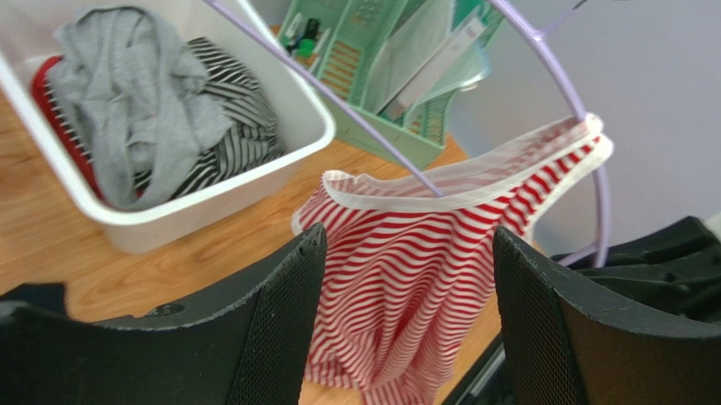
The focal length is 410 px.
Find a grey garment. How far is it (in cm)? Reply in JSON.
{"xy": [128, 78], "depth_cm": 43.2}
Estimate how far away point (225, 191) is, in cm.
41.2
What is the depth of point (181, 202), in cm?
38.5
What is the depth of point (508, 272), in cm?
12.0
